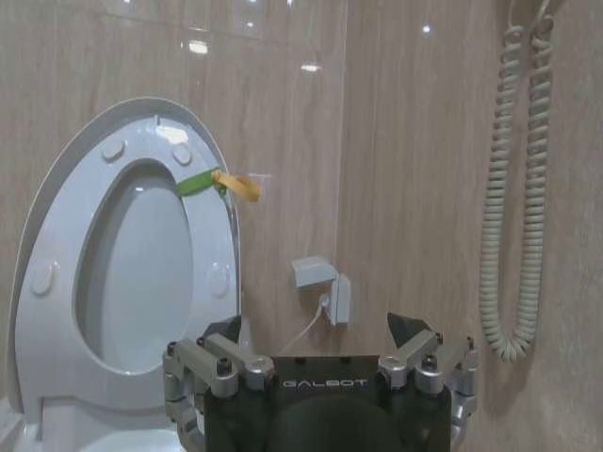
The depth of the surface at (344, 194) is 92 cm.
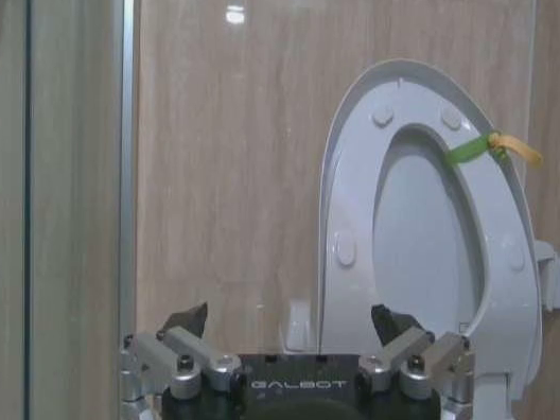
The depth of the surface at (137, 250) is 83 cm.
